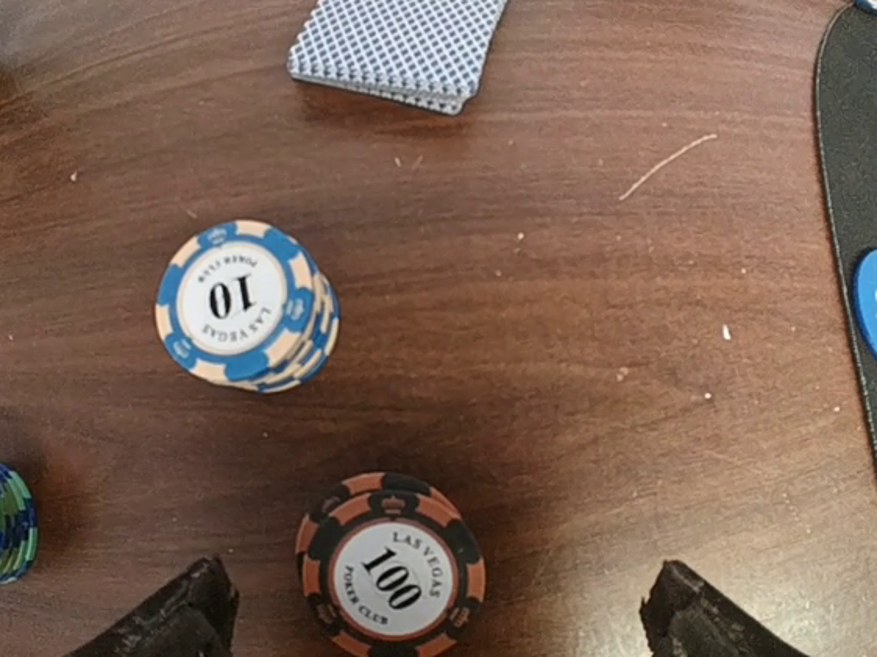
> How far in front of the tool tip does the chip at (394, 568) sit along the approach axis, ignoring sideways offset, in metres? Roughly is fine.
0.01m.
